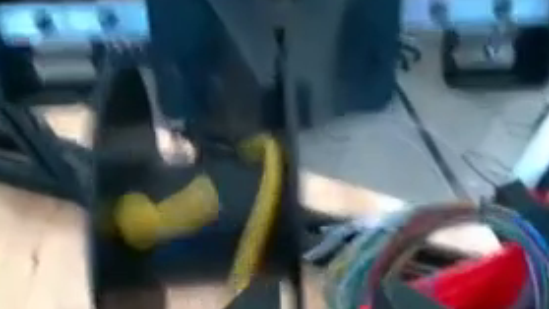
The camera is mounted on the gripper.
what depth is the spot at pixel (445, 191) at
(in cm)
308.0 centimetres
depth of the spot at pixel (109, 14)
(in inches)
7.8 inches
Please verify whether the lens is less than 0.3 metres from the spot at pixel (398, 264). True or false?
false
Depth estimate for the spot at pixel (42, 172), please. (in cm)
59.1 centimetres
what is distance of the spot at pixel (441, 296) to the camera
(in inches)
21.4 inches
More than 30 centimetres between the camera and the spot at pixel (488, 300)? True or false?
true
